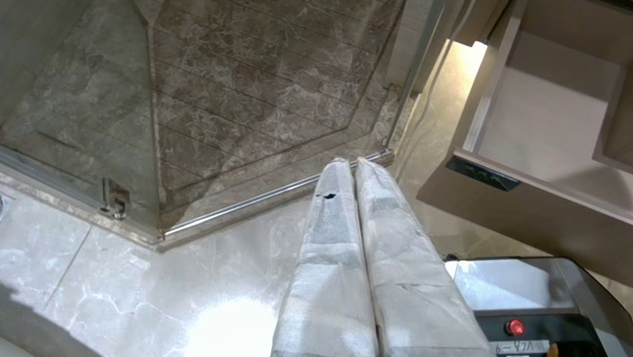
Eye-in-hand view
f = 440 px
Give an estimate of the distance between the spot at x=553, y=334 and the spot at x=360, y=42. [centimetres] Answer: About 77.3 centimetres
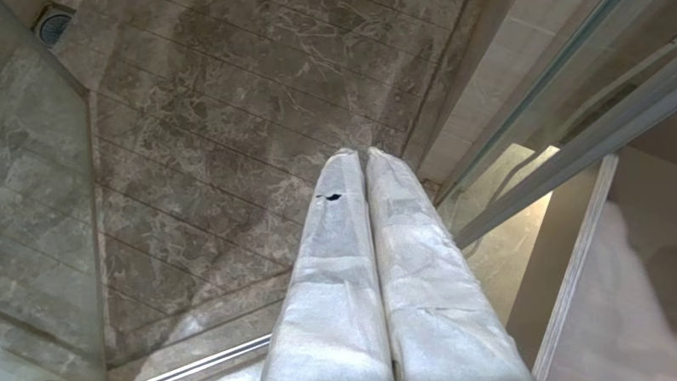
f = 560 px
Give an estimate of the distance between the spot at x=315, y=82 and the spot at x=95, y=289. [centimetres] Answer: About 52.4 centimetres
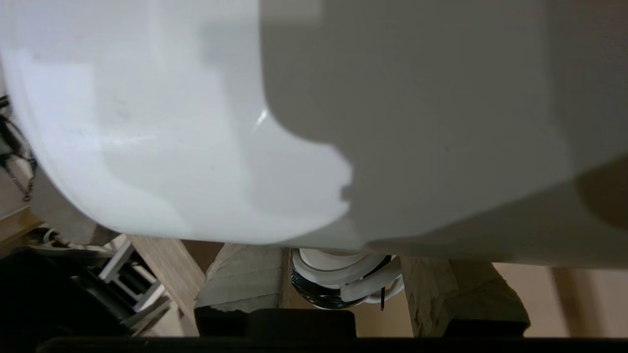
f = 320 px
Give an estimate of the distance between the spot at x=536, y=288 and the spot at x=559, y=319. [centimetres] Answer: About 3.6 centimetres
